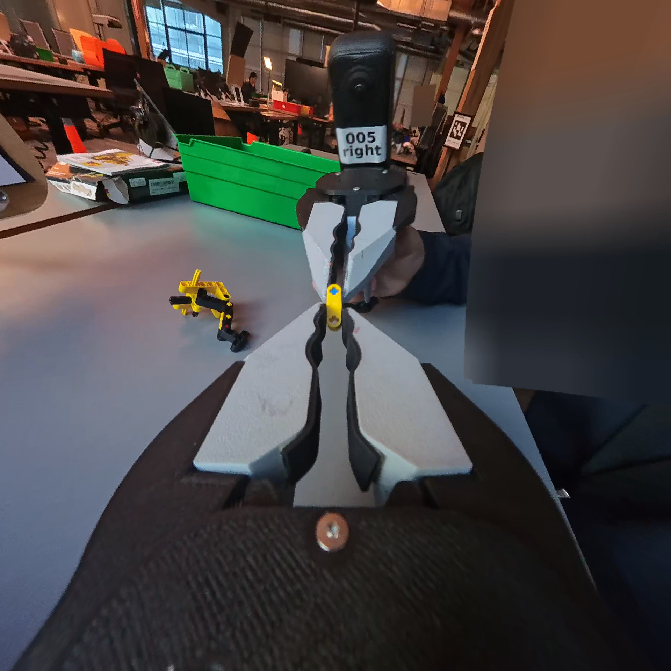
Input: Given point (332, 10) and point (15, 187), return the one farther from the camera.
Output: Point (332, 10)
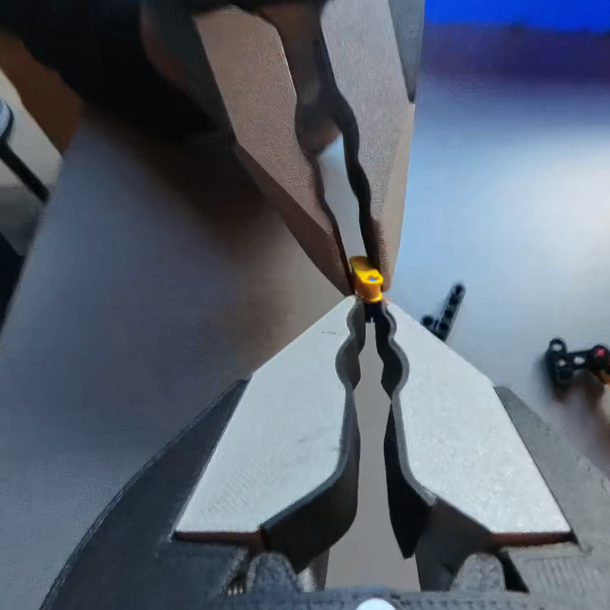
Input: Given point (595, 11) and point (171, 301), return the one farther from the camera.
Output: Point (595, 11)
